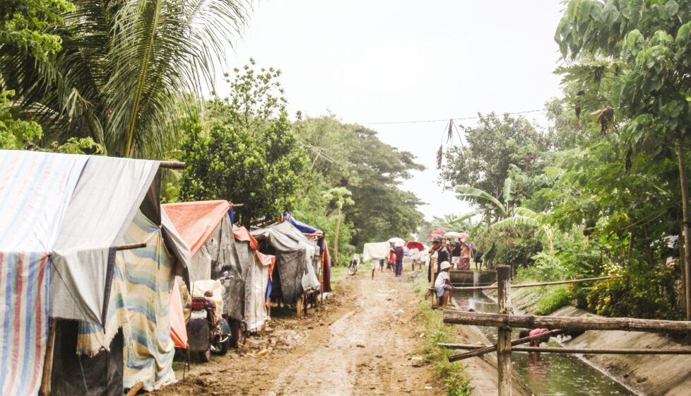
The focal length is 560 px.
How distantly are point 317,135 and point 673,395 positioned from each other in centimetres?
2677

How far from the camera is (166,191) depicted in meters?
13.7

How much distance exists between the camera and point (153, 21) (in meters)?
8.43

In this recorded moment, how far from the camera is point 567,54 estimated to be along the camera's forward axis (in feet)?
27.0

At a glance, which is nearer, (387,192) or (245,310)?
(245,310)

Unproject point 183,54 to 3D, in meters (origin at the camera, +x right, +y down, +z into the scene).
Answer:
(-2.53, -2.23, 8.79)

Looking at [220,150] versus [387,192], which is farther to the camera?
[387,192]

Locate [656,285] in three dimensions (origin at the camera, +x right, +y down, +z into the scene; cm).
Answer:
(577, 162, 1045)

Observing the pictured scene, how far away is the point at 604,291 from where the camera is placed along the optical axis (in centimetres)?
1241

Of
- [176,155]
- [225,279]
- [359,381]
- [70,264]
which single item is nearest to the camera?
[70,264]

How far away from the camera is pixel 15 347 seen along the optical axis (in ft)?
14.8

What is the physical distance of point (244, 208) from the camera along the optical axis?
14281 millimetres

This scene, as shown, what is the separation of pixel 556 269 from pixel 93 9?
16138mm

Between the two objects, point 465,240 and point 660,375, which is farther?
point 465,240

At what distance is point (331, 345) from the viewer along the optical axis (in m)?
11.5

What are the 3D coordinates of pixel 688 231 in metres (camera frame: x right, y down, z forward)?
(5.38, 0.53, 8.83)

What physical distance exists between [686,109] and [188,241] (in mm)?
7282

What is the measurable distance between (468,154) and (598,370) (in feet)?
76.5

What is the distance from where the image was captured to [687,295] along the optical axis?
890 cm

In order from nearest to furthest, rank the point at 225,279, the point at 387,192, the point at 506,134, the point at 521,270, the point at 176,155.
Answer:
the point at 225,279 < the point at 176,155 < the point at 521,270 < the point at 506,134 < the point at 387,192

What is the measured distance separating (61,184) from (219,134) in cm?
842

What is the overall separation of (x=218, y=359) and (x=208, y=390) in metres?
2.04

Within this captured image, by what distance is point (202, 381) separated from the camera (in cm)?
766
